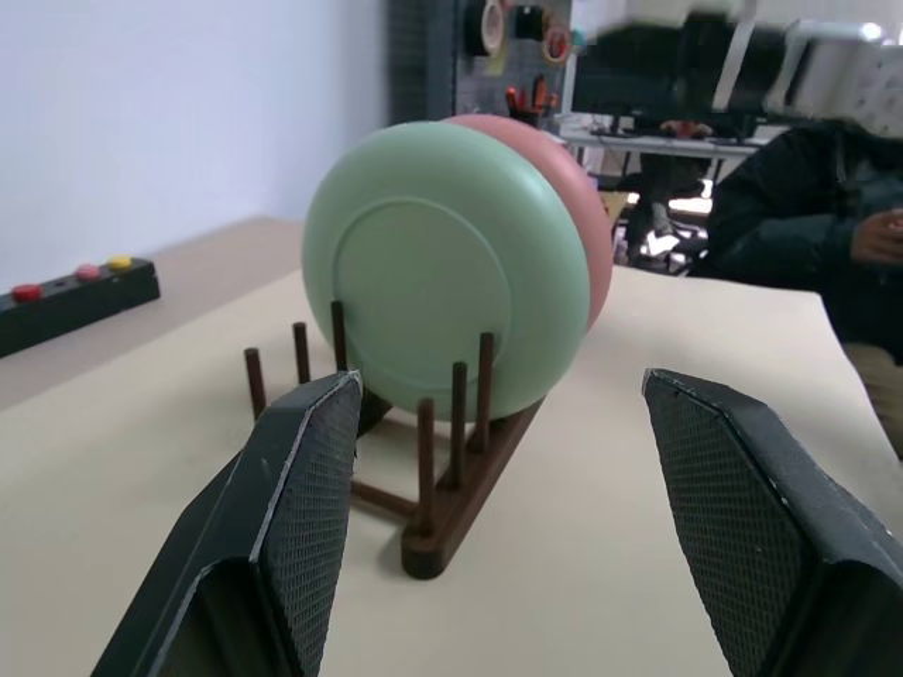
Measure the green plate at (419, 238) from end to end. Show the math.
Actual size ≈ 17.3 cm
Opposite edges: (350, 154), (546, 392)
Size in pixels = √((546 - 350)² + (392 - 154)²) = 308 px
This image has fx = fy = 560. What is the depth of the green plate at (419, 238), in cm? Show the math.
Distance = focal length × actual size / size in pixels = 560 × 17.3 / 308 = 31.5 cm
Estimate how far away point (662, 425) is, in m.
0.100
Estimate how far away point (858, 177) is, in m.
0.901
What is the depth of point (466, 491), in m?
0.310
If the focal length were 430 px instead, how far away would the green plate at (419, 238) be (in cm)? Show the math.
Distance = focal length × actual size / size in pixels = 430 × 17.3 / 308 = 24.2 cm
